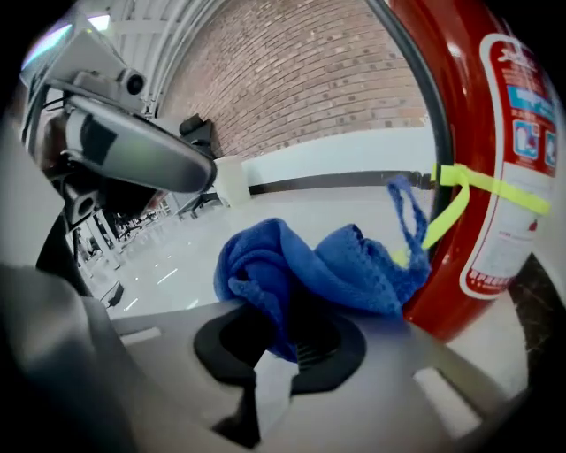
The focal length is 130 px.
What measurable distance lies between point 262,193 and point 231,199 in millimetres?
331

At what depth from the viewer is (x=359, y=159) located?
0.704 meters

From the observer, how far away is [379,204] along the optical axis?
0.483 meters

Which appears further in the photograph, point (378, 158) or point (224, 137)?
point (224, 137)

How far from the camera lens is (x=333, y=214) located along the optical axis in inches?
19.94

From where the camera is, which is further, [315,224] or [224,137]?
[224,137]

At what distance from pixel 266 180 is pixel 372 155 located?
0.871 meters

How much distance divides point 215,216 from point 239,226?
1.501 feet

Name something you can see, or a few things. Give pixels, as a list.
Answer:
- yellow tie (503, 188)
- cloth (309, 265)

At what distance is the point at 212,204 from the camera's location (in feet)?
4.795

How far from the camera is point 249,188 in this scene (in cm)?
135.2

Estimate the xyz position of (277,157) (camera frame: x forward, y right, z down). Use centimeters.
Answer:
(103.2, -6.6, -57.2)

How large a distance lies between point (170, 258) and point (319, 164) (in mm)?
1038

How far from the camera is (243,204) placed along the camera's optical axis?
104.7 centimetres

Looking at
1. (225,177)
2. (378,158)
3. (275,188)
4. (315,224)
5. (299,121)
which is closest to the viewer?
(315,224)

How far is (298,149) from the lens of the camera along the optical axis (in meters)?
0.906

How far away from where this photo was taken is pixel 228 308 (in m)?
0.071

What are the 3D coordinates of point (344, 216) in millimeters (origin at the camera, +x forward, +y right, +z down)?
(471, 220, -40)
